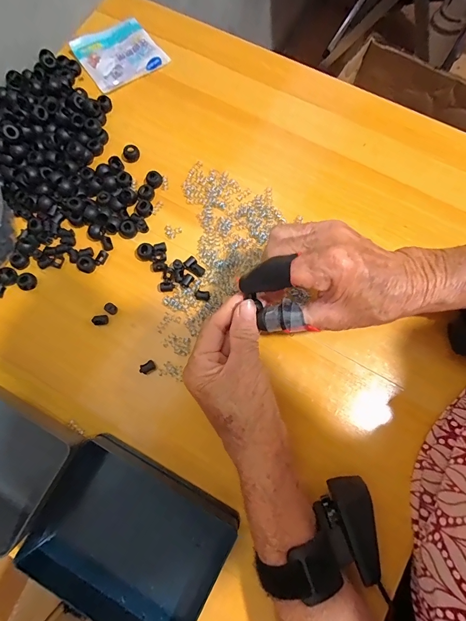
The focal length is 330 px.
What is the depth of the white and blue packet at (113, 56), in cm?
41.5
